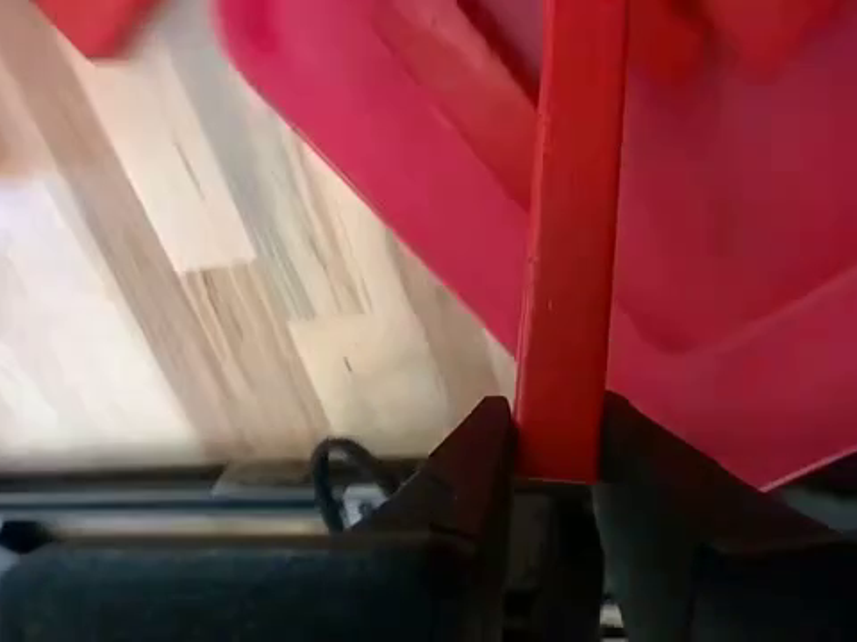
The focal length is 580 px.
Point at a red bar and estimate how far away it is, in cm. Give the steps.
Pixel: (563, 346)
Opposite edges: (531, 236), (613, 242)
Span in pixels = sqrt((613 - 531)**2 + (242 - 236)**2) = 82 px
Actual span ~ 1.3 cm
Distance from the camera = focal length * actual span / span in pixels = 580 * 1.3 / 82 = 9.2 cm
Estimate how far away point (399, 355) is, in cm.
24.3
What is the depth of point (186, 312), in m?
0.26
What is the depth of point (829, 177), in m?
0.17
